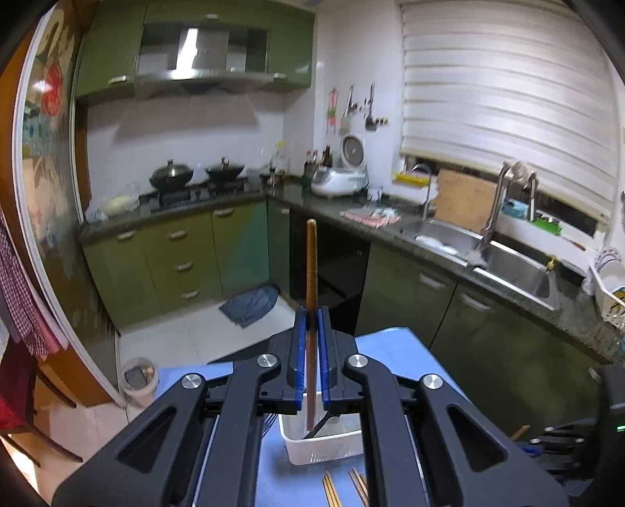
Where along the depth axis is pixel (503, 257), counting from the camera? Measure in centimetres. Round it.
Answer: 79
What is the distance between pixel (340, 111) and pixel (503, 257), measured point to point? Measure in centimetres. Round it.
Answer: 146
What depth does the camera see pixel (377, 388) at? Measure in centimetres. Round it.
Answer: 6
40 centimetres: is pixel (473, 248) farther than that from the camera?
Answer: yes
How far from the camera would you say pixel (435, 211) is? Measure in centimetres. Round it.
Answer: 116
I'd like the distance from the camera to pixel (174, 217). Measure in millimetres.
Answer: 1239
